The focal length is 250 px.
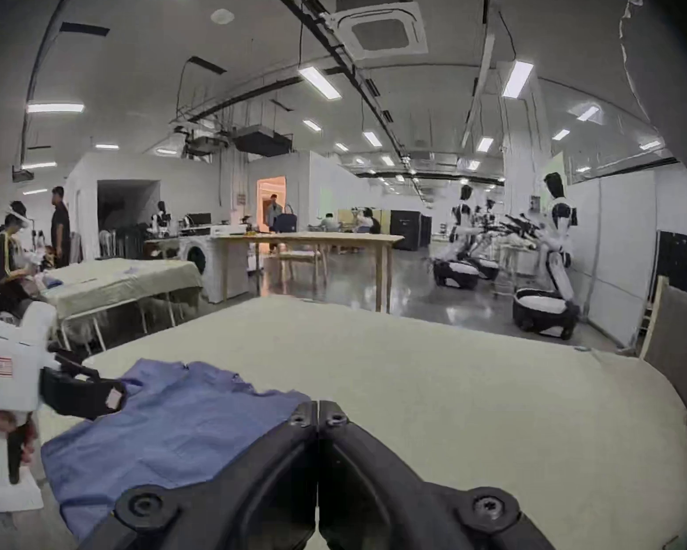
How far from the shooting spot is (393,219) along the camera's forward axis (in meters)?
8.042

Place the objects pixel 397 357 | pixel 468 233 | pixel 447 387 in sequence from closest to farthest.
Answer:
pixel 447 387 → pixel 397 357 → pixel 468 233

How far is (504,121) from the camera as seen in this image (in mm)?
4414

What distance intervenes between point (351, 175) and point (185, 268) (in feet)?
24.804

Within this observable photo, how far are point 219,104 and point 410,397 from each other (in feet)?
20.983

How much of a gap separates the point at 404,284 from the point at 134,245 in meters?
6.743

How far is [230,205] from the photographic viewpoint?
23.902ft

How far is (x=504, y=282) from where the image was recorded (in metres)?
3.927

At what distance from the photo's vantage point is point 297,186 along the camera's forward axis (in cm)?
702.8

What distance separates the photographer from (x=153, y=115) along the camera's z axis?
4.602 metres

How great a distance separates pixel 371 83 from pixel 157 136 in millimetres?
6197

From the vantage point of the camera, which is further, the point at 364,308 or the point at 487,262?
the point at 487,262

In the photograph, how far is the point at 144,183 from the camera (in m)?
5.325

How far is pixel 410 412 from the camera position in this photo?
1.518 feet

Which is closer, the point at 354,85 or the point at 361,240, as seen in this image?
the point at 361,240

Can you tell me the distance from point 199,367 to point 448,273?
3.505 m

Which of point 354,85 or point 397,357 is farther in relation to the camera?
point 354,85

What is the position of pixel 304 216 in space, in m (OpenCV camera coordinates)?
(-1.094, -1.705, 7.088)

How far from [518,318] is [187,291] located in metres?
3.045

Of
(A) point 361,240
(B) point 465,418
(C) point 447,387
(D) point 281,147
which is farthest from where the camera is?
(D) point 281,147

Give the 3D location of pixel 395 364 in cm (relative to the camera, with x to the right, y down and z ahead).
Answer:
(14.8, 24.6, 66.1)

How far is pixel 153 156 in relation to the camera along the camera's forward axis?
17.137ft

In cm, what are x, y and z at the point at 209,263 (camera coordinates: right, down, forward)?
(-139.1, -14.5, 236.9)
